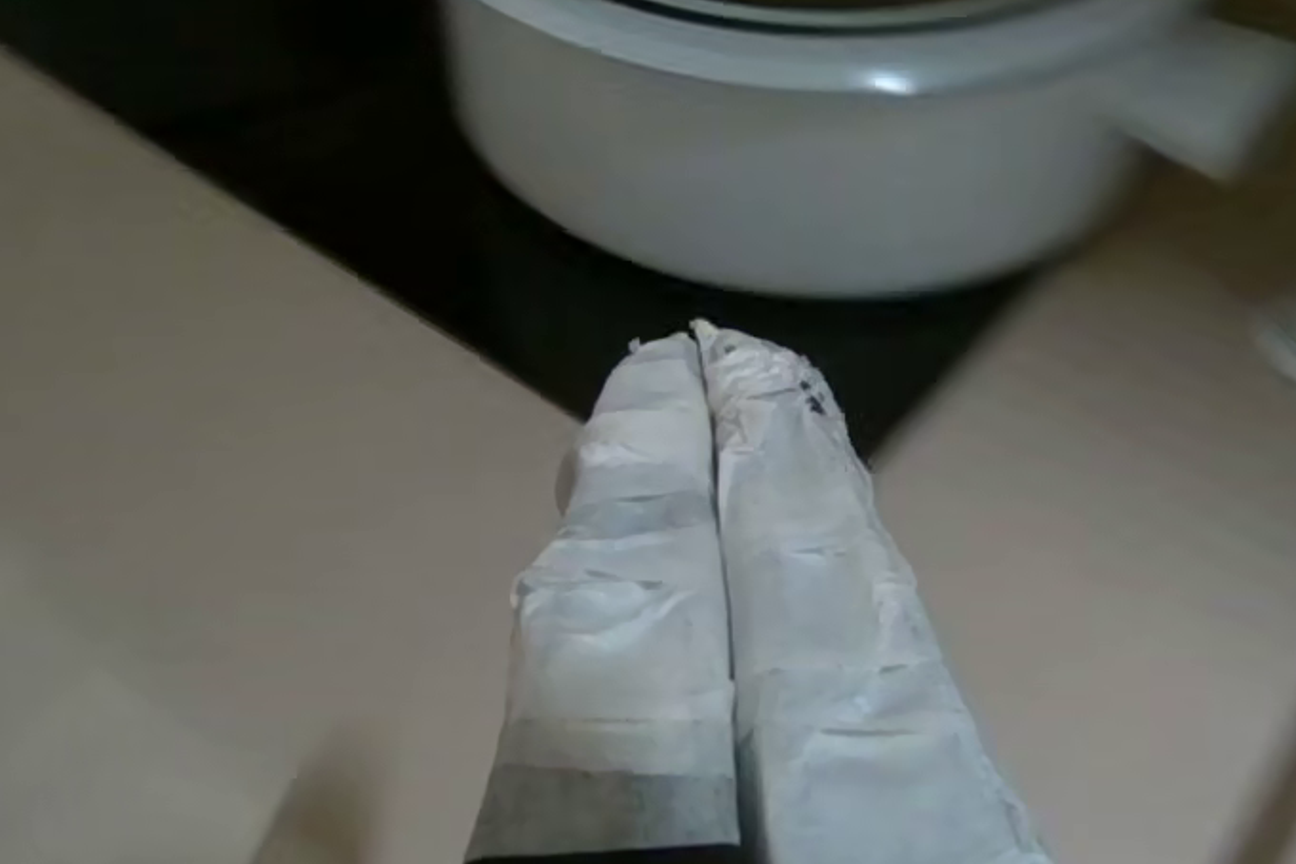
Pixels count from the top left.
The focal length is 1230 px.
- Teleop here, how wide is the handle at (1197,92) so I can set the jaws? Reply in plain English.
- Looks like 53 mm.
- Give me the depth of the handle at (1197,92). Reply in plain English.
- Looks like 428 mm.
